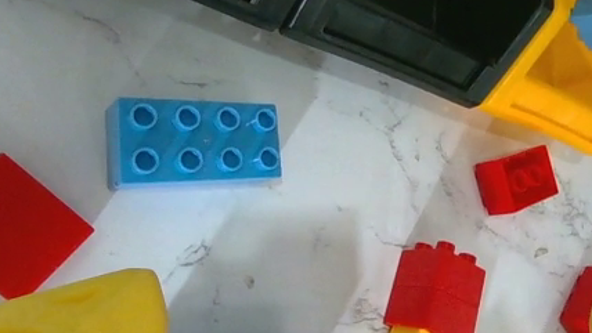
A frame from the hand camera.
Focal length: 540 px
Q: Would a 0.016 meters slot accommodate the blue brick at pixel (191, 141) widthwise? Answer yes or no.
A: No.
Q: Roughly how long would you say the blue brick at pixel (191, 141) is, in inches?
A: 2.5 inches.
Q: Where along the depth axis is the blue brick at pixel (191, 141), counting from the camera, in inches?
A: 8.0 inches.
